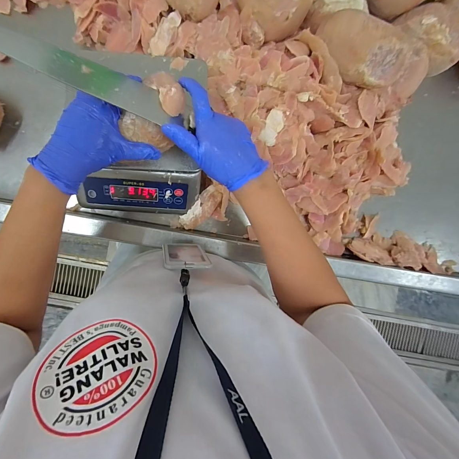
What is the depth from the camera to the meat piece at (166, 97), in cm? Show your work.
Edges: (154, 73), (183, 114)
Physical span across the line of sight ≈ 6.2 cm
Span in pixels = √((183 − 154)² + (114 − 73)²) = 50 px
Focal length ≈ 260 px
Distance from the camera = focal length × physical span ÷ span in pixels = 260 × 6.2 ÷ 50 = 32.2 cm
